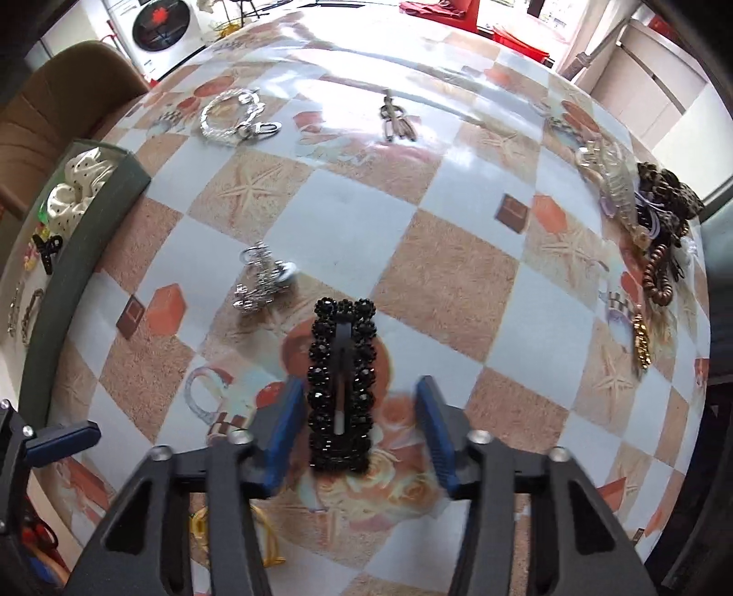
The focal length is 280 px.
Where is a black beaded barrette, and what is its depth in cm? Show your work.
Location: (342, 352)
Endpoints: (309, 383), (371, 386)
Size in pixels = √((371 − 309)² + (386 − 383)²) = 62 px
Physical size ≈ 2.6 cm
Depth = focal length × physical size ÷ size in pixels = 280 × 2.6 ÷ 62 = 11.7 cm
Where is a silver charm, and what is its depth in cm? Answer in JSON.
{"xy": [273, 276], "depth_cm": 13.1}
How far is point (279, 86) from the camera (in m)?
0.18
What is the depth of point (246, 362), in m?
0.13
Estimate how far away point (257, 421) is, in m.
0.09
